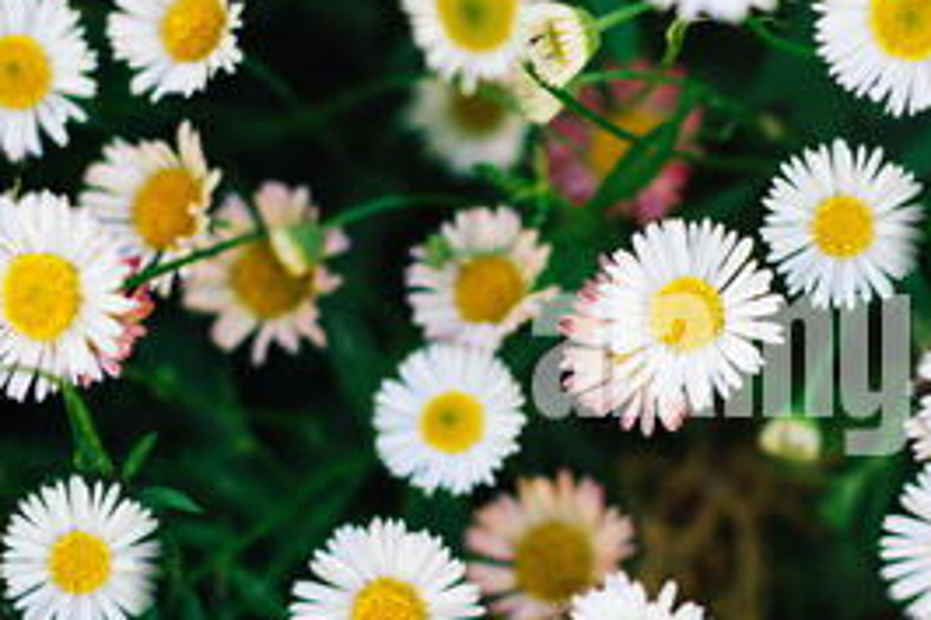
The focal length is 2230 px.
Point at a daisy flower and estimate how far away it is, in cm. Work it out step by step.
Pixel: (670, 324)
Endpoints: (575, 397), (750, 257)
Apparent size = √((750 - 575)² + (397 - 257)²) = 224 px
Physical size ≈ 2.2 cm
Distance from the camera = focal length × physical size / apparent size = 2230 × 2.2 / 224 = 21.9 cm
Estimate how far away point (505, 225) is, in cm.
23.5
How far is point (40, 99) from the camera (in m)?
0.227
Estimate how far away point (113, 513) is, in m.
0.218
